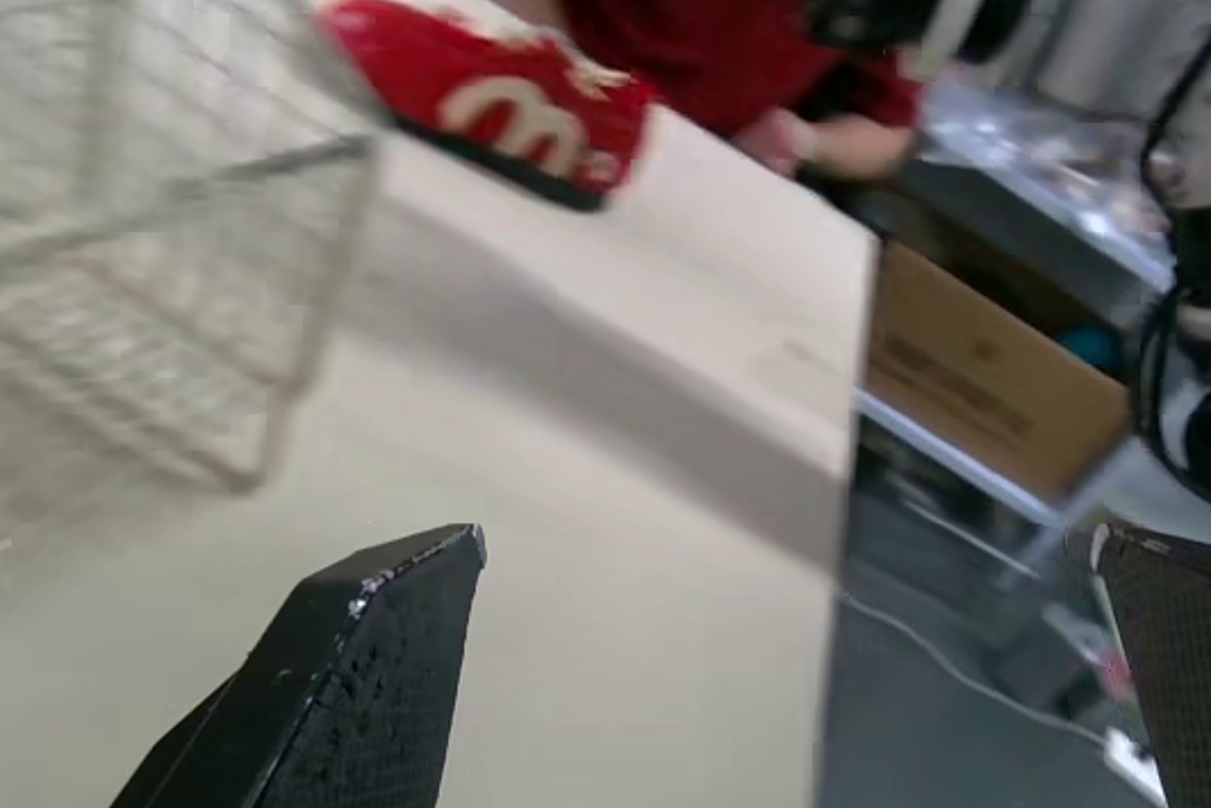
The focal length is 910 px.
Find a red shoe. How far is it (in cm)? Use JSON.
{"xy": [529, 110], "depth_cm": 39.9}
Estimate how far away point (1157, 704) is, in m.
0.090
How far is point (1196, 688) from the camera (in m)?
0.082
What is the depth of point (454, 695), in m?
0.091
